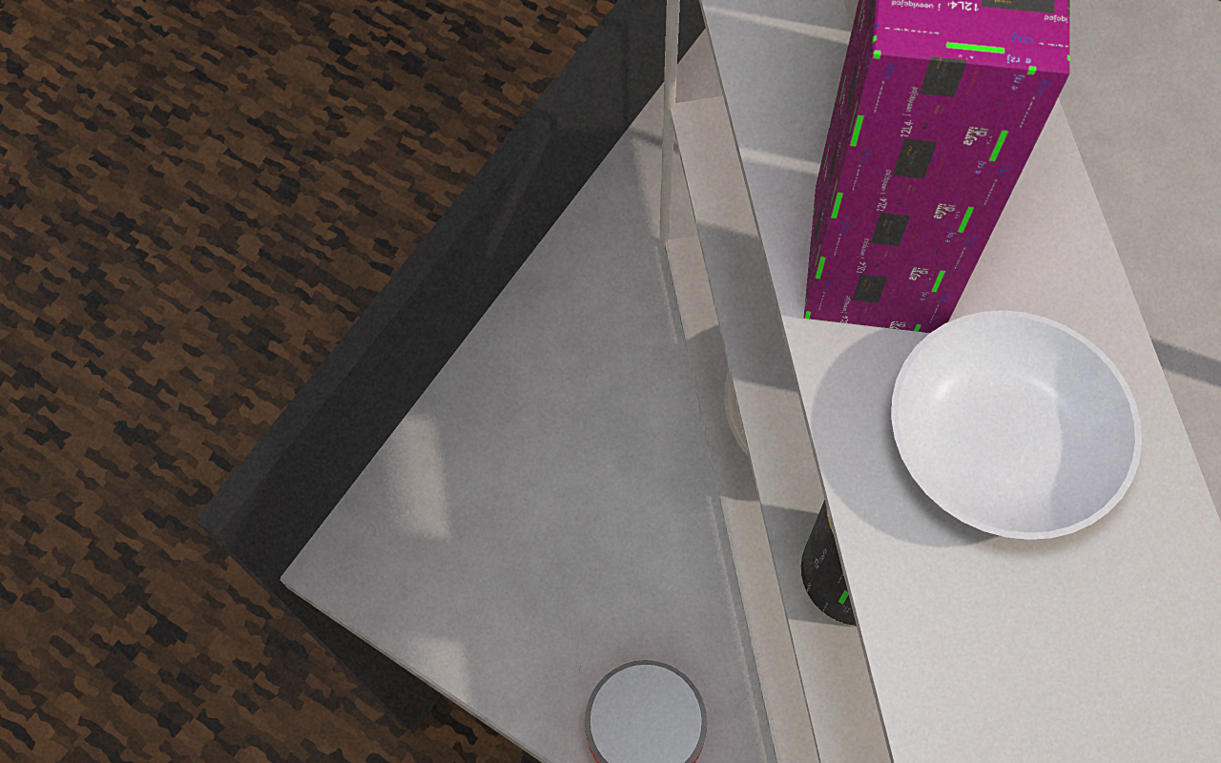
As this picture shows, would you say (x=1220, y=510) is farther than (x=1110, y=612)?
Yes

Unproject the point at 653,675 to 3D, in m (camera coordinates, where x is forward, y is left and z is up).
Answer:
(0.903, -0.030, -0.206)

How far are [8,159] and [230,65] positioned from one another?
361 millimetres

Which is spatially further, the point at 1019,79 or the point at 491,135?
the point at 491,135

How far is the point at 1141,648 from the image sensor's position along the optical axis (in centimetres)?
55.7

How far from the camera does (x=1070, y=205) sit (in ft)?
2.127

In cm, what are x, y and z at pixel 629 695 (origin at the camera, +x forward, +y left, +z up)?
(89.8, -1.3, -21.9)

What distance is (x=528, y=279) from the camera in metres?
1.074

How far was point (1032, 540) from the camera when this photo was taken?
0.578 metres

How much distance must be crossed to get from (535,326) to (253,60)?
3.863ft

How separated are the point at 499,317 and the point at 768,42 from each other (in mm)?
427

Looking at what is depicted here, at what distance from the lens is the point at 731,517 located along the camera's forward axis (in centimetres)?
97.9

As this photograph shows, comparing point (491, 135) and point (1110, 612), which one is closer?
point (1110, 612)

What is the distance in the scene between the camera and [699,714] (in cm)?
89.2

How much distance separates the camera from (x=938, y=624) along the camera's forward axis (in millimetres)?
563

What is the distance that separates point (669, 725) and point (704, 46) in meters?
0.611

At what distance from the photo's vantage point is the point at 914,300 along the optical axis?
0.593m
